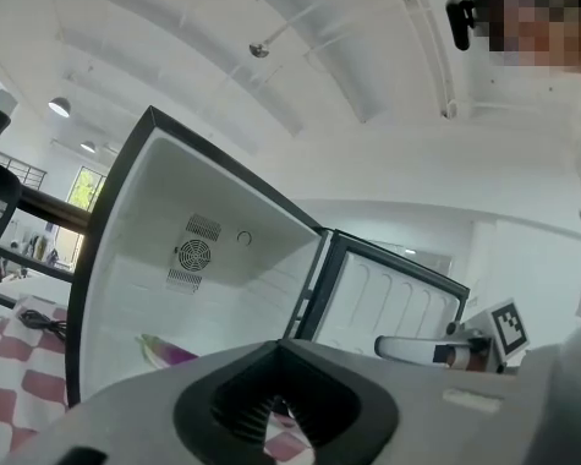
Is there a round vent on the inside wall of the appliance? Yes, there is a round vent on its inside wall.
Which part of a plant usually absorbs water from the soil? The roots
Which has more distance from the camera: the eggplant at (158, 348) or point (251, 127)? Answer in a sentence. In terms of distance to the camera, between point (251, 127) and the eggplant at (158, 348) the larger belongs to point (251, 127).
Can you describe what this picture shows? A tilted wide-angle view from a gripper shows an open, white-lined appliance with a purple and green item inside, in a bright room with a high white ceiling and a checked cloth at the left.
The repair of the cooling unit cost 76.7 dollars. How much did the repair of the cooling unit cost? 76.7 dollars
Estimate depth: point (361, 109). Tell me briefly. The camera's distance to point (361, 109) comes out to 2.56 meters.
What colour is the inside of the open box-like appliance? White
